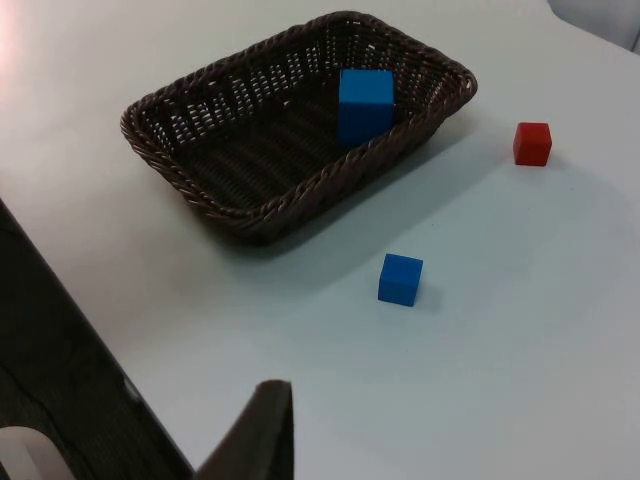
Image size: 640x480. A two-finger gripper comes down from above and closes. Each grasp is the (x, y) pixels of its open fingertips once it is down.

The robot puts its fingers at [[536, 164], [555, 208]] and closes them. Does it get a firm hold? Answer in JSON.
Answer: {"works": false, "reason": "misses"}

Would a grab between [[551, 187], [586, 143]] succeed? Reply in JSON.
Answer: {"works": false, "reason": "misses"}

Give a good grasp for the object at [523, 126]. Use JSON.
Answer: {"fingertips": [[502, 148], [556, 152]]}

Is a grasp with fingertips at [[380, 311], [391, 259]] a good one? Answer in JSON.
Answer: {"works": true}

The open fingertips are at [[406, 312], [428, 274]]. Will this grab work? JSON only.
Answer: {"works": true}

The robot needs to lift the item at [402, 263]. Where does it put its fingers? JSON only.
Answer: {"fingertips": [[366, 280], [431, 293]]}

